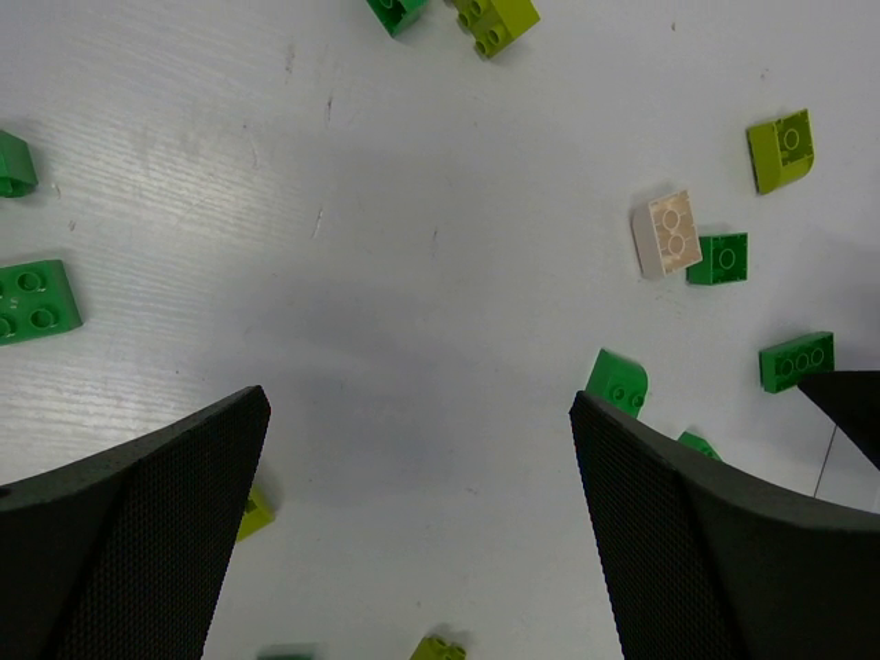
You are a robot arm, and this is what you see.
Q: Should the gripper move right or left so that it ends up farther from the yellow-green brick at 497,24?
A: left
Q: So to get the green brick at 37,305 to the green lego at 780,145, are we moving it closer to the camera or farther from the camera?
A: farther
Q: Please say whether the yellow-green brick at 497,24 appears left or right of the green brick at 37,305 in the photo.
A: right
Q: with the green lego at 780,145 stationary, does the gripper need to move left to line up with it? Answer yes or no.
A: no
